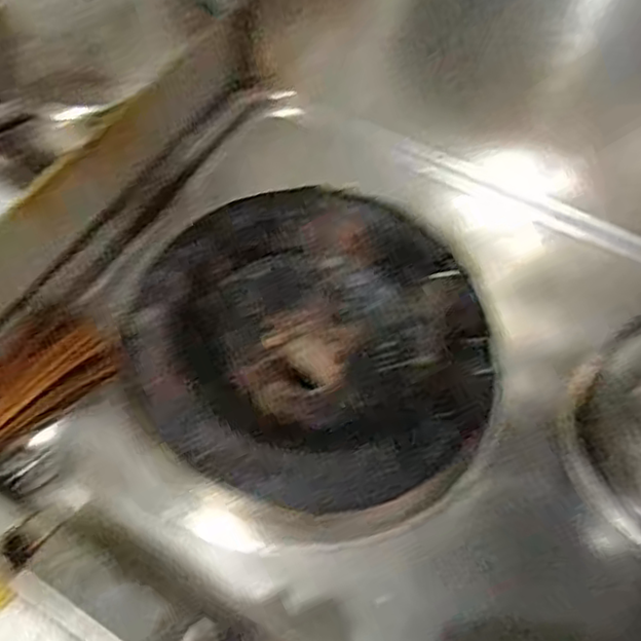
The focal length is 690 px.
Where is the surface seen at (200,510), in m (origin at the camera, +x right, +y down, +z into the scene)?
(-0.129, 0.204, 0.720)

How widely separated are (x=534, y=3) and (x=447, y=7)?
13.4cm

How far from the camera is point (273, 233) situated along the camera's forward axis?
35.69 inches

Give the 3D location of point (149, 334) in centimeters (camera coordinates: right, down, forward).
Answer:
(-19.0, 1.7, 75.9)

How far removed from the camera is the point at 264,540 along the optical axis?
2.334ft

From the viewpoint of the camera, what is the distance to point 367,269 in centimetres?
92.4

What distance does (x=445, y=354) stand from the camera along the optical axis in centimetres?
79.5

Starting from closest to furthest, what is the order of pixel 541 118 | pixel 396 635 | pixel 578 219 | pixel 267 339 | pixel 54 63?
pixel 396 635, pixel 267 339, pixel 578 219, pixel 54 63, pixel 541 118

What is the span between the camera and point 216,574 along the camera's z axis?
2.294ft

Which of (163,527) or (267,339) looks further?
(267,339)

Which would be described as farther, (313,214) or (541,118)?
(541,118)

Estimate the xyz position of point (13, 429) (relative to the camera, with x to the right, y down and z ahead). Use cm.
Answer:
(-35.4, 12.6, 76.2)

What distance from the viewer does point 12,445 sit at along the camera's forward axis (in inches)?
29.74

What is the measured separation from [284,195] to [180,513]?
0.425 m

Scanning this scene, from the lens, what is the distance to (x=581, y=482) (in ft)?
2.556

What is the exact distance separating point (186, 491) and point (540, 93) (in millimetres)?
855

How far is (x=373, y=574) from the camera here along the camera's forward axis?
71.6cm

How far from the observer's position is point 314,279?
0.916 meters

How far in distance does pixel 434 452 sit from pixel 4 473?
0.478m

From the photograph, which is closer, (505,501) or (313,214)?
(505,501)

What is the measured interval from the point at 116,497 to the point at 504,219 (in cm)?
65.5

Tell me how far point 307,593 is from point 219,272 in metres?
0.401

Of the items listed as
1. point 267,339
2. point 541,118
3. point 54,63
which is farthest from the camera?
point 541,118
